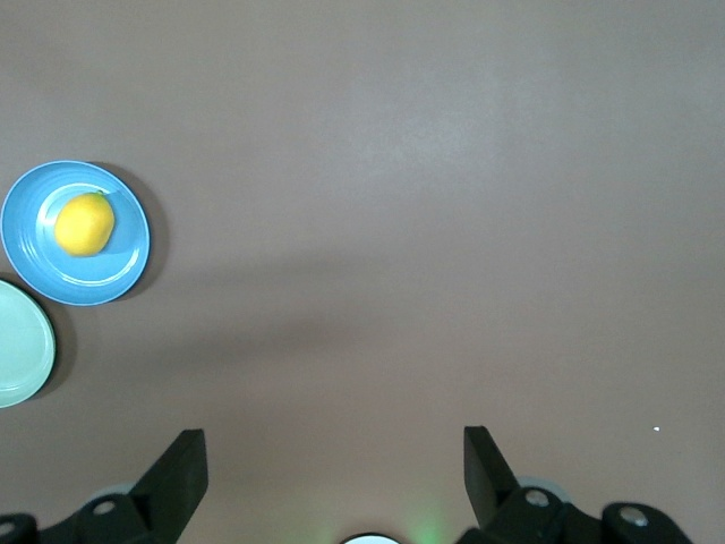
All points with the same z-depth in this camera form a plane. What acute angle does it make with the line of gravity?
79°
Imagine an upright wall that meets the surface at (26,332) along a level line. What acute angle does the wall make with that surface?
89°
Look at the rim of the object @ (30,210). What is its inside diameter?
18.1 cm
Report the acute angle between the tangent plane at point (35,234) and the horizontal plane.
13°
